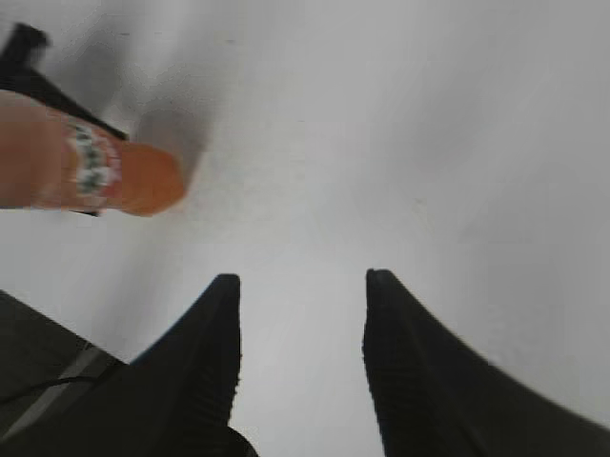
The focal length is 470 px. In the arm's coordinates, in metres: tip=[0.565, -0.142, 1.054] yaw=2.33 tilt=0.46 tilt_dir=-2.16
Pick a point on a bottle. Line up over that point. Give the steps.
Bottle: at (95, 171)
Where the gripper would land: (333, 248)
Error right in the picture ≈ -0.142 m
Error up in the picture ≈ 0.055 m
Picture right, in the arm's axes = (cos(yaw), sin(yaw)) = (cos(2.33), sin(2.33)) = (-0.688, 0.725)
Picture up, in the arm's axes = (-sin(yaw), cos(yaw)) = (-0.725, -0.688)
Move = error right · picture right + error up · picture up = -0.142 · (-0.688, 0.725) + 0.055 · (-0.725, -0.688) = (0.058, -0.141) m
Target = tip + move = (0.565, -0.142) + (0.058, -0.141) = (0.623, -0.283) m
Distance to move = √(0.058² + (-0.141)²) = 0.152 m
Lined up before moving (within 0.02 m)? 0.152 ≥ 0.02, so no
